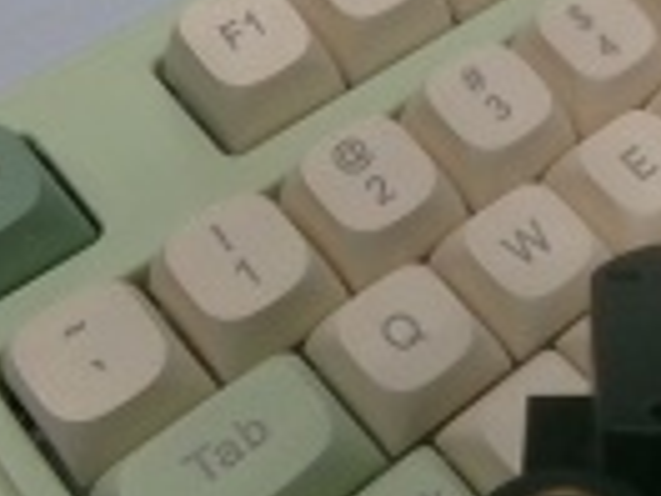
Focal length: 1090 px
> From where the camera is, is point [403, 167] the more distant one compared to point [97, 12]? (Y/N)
N
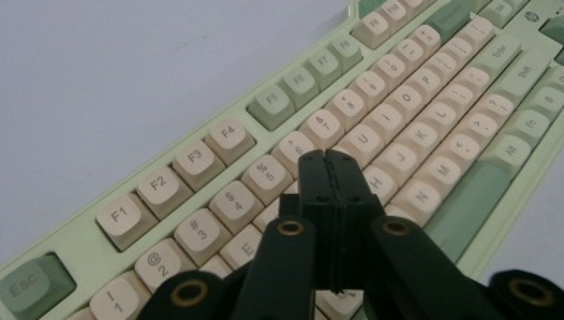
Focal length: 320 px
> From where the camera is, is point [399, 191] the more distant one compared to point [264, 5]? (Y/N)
N
